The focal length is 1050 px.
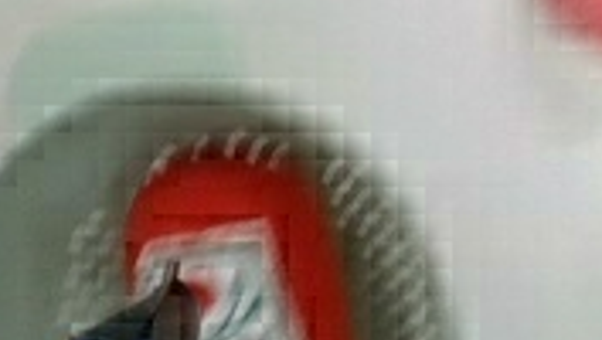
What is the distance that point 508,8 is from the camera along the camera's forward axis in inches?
14.84

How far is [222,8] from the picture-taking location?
1.155 ft

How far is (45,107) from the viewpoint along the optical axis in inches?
13.20

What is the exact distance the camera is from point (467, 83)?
376mm

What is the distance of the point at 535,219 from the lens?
385 millimetres

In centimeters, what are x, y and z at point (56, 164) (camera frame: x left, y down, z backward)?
(7.9, -0.1, -33.5)

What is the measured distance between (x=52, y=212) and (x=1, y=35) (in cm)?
6.0

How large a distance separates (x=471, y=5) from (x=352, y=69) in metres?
0.050

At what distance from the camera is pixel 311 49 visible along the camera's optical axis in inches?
14.20

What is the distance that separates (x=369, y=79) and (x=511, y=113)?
55mm

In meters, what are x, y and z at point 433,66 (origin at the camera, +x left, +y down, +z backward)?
(-0.047, -0.037, -0.372)

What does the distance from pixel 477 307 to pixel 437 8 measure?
10.8 centimetres

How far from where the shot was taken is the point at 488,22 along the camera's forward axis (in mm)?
376

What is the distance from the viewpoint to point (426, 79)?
1.219 feet

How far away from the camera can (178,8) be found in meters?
0.348

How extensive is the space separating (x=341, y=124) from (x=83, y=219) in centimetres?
9.5

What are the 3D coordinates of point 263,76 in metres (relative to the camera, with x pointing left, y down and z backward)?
(0.013, -0.032, -0.357)

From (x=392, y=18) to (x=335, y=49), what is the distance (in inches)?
0.93
